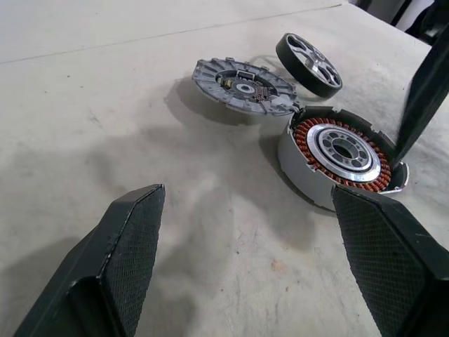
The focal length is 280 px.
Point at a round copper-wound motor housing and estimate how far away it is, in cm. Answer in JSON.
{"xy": [342, 155], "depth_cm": 16.0}
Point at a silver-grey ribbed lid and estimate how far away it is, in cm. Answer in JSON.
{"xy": [242, 84], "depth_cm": 18.8}
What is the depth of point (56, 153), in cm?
13.1
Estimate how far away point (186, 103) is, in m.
0.186
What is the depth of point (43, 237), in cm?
10.3
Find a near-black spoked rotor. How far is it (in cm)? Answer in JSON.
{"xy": [308, 64], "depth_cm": 22.0}
